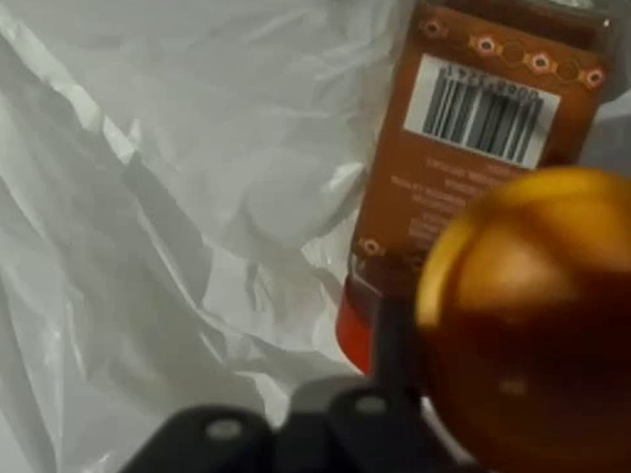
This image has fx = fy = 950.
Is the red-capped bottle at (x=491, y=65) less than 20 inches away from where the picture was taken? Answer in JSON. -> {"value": true}
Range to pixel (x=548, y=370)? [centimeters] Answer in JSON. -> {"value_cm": 14.8}
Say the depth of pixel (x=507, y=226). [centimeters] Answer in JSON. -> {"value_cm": 14.7}
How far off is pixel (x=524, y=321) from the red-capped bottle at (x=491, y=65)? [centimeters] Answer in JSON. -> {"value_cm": 6.2}
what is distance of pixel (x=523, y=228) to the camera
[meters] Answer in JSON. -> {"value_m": 0.147}
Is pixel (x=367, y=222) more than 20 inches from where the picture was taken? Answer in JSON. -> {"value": false}
